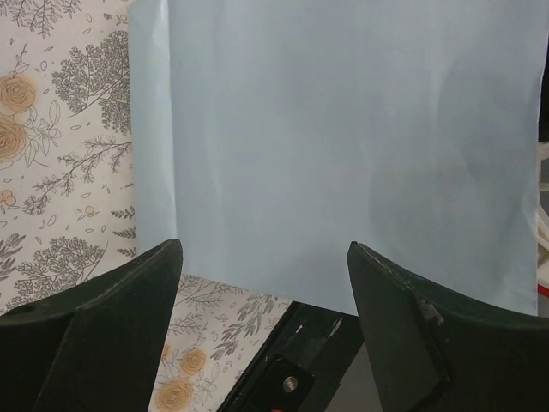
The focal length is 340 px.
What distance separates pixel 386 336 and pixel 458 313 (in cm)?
3.6

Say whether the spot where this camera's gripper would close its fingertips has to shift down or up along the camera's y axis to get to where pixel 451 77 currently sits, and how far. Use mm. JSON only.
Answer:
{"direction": "up", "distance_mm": 77}

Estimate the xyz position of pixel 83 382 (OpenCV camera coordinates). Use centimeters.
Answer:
(-4.0, 3.7, 7.2)

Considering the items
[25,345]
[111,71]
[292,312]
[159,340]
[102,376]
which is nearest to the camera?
[25,345]

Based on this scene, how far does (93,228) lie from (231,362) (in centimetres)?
21.1

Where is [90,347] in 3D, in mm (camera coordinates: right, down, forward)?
(-39, 31, 74)

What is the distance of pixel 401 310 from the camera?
0.09 meters

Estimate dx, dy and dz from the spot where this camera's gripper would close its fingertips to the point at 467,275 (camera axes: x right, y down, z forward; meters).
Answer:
(0.099, 0.014, 0.014)

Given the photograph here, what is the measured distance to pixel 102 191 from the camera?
0.32m

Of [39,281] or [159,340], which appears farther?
[39,281]

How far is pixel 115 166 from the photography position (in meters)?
0.32

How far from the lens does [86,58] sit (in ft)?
1.00

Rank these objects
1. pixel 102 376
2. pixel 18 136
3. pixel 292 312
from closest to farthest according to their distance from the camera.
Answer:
pixel 102 376 → pixel 18 136 → pixel 292 312

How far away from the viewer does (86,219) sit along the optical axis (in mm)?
316

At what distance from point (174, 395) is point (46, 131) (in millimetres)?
295

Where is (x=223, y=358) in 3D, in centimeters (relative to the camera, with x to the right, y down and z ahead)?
(-5.0, 16.9, 38.1)

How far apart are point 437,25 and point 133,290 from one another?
0.16m

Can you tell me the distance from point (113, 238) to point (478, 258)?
0.30 meters

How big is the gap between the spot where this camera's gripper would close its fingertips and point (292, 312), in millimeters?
289

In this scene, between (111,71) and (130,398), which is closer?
(130,398)

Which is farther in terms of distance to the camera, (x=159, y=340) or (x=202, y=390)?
(x=202, y=390)

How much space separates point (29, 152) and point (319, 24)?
27.1 centimetres

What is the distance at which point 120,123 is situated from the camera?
1.050 feet

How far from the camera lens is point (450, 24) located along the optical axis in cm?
14.5

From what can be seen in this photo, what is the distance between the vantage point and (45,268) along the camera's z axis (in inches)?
12.04

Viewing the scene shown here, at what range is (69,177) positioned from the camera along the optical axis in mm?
307

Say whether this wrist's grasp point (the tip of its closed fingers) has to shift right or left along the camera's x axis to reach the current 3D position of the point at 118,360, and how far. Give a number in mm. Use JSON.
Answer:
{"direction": "left", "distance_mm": 38}
